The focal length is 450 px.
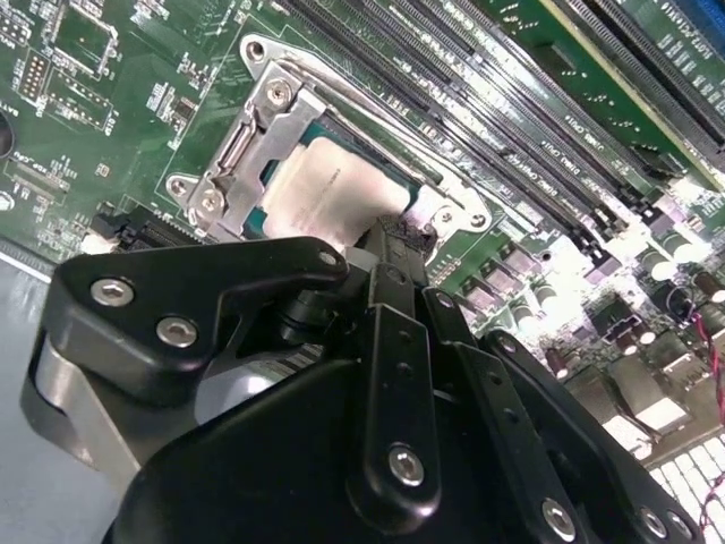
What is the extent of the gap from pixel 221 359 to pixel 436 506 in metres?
0.052

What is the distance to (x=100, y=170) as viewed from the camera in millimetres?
160

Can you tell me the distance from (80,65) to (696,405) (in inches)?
10.06

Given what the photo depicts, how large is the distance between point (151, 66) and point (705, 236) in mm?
203

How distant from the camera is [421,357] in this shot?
0.289 feet

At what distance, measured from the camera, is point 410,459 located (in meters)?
0.064

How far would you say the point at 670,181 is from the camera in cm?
13.9

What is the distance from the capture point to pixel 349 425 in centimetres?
7.2

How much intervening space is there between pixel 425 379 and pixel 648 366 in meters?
0.149

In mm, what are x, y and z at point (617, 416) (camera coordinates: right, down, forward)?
(102, 58, 177)

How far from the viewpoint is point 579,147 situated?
5.80 inches

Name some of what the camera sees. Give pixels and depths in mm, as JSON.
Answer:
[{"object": "green board", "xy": [148, 68], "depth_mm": 142}, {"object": "chip", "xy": [330, 192], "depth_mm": 154}, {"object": "socket", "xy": [252, 54], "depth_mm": 139}, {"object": "cover", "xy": [266, 119], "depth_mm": 144}]

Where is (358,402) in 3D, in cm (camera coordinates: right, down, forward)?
(0.0, 2.2, 7.5)

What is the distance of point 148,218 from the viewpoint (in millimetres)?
166

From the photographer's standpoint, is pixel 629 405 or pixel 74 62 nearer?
pixel 74 62

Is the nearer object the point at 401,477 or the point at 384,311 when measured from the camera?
the point at 401,477

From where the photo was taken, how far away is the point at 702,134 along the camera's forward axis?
0.449ft

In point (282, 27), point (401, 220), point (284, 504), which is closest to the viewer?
point (284, 504)
